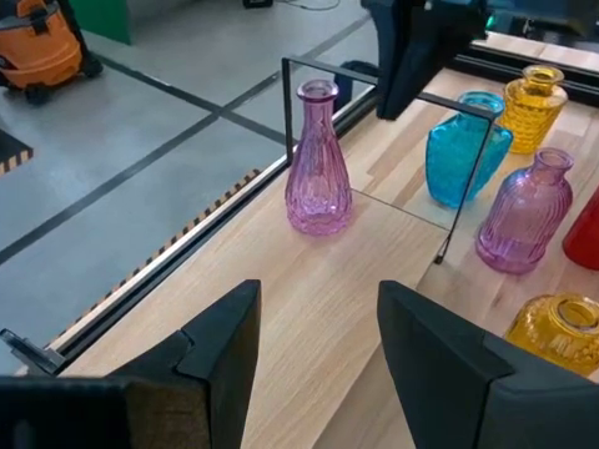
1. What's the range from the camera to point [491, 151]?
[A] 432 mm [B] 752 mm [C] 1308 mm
A
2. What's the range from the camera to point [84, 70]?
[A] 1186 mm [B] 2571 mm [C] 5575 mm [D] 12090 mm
B
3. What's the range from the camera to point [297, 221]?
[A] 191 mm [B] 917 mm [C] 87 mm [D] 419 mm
D
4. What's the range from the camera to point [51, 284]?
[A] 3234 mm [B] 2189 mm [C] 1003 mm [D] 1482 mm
D
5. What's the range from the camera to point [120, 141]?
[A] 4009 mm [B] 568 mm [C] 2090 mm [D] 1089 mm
C
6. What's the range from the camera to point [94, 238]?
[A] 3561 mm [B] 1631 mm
B
